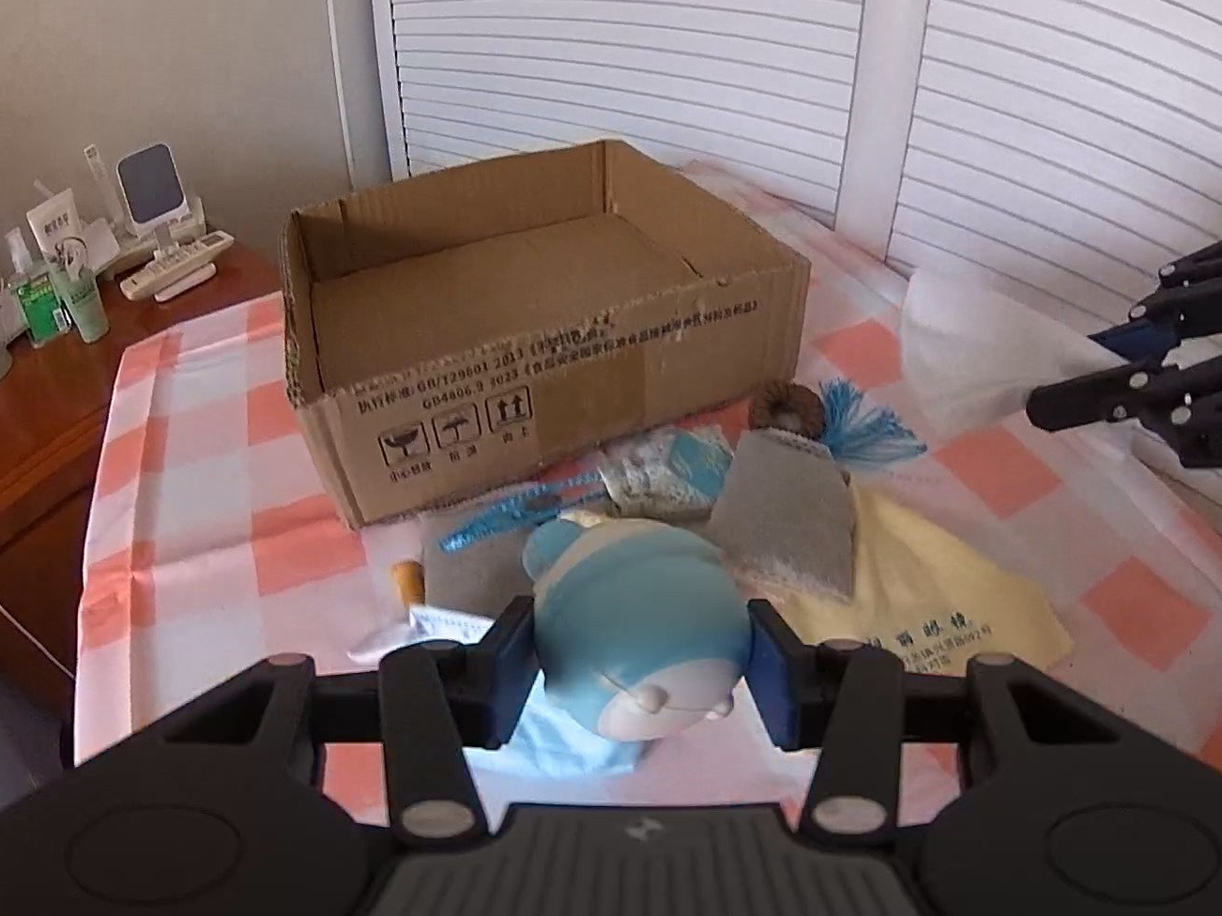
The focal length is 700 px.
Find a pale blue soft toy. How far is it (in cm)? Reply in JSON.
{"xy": [643, 623], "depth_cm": 11.8}
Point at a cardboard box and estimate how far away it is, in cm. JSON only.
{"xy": [492, 318], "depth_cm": 40.7}
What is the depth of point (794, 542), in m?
0.28
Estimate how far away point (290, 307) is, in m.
0.31
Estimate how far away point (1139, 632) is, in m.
0.25
